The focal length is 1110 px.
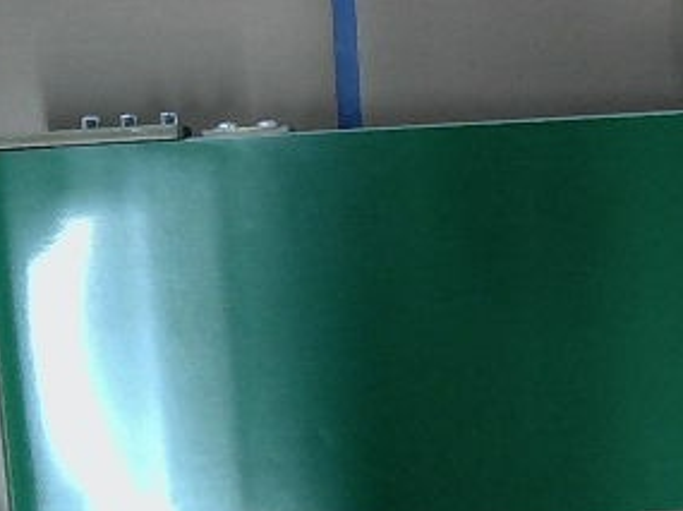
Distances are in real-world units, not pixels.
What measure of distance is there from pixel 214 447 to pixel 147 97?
0.156 metres

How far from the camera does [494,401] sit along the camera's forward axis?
41.0cm

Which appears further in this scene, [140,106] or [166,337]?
[140,106]

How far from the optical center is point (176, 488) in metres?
0.416

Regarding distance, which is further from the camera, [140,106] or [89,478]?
[140,106]

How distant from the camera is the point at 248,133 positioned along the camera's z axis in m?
0.404

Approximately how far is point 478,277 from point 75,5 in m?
0.209

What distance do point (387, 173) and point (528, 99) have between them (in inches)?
4.00

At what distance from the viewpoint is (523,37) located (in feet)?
1.549

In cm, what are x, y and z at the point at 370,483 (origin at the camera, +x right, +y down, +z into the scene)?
(1.1, 8.6, 41.4)

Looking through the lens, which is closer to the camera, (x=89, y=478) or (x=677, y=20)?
(x=89, y=478)

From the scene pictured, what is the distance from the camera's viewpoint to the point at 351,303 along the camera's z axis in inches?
16.06

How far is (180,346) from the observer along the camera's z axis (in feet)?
1.349

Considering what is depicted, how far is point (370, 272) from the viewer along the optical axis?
1.334 feet

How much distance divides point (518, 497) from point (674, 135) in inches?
5.73

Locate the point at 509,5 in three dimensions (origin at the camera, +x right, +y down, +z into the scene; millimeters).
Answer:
(71, -105, 471)

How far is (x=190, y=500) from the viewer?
41.6cm

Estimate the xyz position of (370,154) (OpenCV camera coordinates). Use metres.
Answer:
(0.010, -0.036, 0.403)

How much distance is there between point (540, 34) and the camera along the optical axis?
47.2 cm

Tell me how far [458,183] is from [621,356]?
8.8cm

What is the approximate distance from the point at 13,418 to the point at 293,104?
0.566ft
